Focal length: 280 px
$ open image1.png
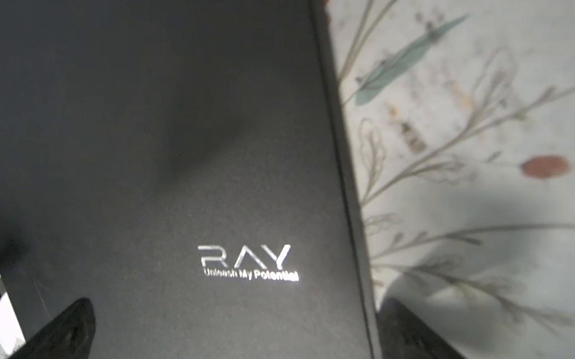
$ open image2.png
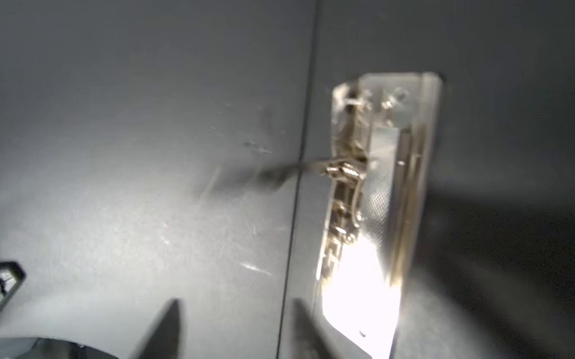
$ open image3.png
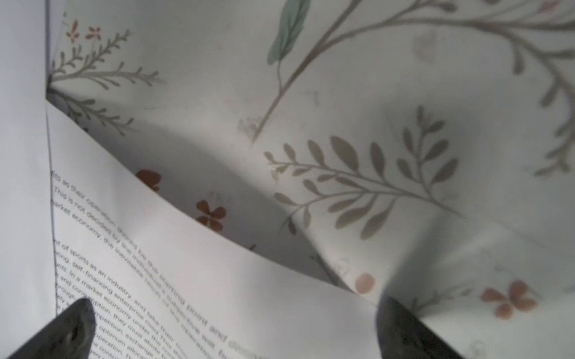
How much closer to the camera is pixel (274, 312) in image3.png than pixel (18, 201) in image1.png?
44 mm.

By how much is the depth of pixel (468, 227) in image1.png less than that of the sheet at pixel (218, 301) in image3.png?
26 mm.

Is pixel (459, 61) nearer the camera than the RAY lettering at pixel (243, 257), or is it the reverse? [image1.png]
Pixel (459, 61).

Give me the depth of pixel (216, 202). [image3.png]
98 mm.

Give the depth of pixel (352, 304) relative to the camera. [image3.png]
107 mm.

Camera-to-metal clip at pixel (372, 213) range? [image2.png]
116 mm.

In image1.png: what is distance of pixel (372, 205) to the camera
95 mm.

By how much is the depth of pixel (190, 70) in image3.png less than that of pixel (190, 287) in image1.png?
47 mm.

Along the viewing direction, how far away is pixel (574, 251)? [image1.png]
84 mm.

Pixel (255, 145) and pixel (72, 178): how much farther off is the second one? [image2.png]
23 mm.

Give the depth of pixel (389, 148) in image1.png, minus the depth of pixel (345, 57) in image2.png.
-28 mm.

